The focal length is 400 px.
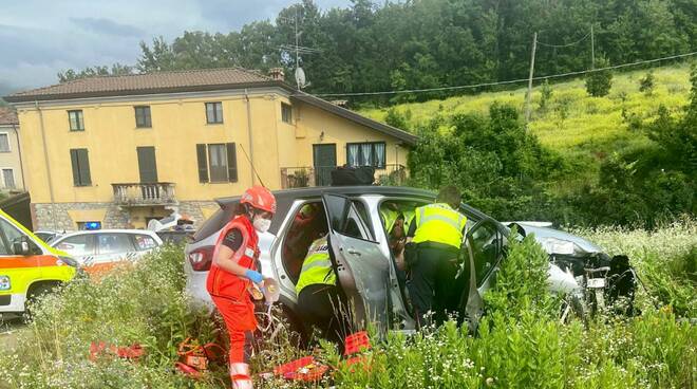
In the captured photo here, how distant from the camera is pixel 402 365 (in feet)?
8.19

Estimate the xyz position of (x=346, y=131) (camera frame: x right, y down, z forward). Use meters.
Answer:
(-0.09, -3.43, 21.91)

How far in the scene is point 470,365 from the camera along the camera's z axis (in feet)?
7.82

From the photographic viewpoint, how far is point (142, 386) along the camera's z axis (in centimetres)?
266

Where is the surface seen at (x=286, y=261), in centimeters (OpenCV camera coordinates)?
(-57, 62, 372)

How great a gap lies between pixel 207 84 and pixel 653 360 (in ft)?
70.8

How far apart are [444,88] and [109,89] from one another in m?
40.8

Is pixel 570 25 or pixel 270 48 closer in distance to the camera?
pixel 570 25

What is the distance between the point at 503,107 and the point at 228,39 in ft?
194

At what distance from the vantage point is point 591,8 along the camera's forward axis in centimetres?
5297

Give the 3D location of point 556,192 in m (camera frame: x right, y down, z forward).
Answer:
(7.83, -0.06, 15.14)

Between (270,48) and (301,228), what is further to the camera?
(270,48)

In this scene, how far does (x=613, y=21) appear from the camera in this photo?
51594mm

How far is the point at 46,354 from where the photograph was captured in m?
3.66

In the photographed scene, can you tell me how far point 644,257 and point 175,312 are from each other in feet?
18.0

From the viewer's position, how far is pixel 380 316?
3314 mm

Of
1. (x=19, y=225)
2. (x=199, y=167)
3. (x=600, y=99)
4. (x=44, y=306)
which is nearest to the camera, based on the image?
(x=44, y=306)

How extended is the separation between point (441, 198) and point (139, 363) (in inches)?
119

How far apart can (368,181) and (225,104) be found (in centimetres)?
1844

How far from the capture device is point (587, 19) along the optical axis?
52.7 m

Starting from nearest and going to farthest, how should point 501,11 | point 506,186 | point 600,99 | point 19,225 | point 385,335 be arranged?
point 385,335 < point 19,225 < point 506,186 < point 600,99 < point 501,11

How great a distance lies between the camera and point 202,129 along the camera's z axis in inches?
846

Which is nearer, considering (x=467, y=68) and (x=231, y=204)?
(x=231, y=204)
